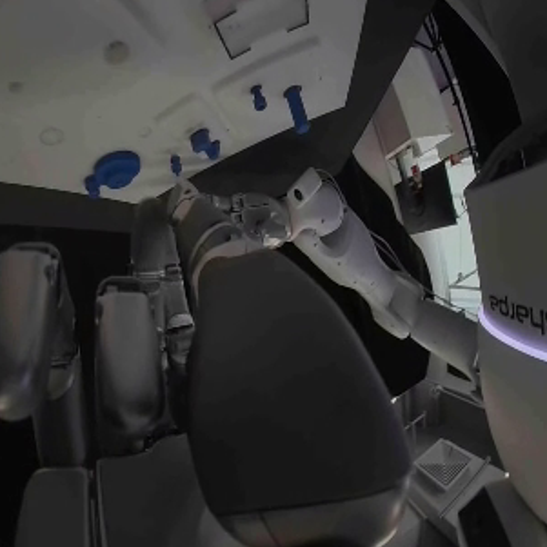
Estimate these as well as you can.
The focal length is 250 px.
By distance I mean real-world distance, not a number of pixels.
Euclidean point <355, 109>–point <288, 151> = 14.4 centimetres
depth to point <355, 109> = 38.1 centimetres
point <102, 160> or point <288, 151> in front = Point <102, 160>
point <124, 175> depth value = 25.6 centimetres
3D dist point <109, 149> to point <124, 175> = 3.7 centimetres
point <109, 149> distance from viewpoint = 22.2 centimetres
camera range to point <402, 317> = 59.1 centimetres
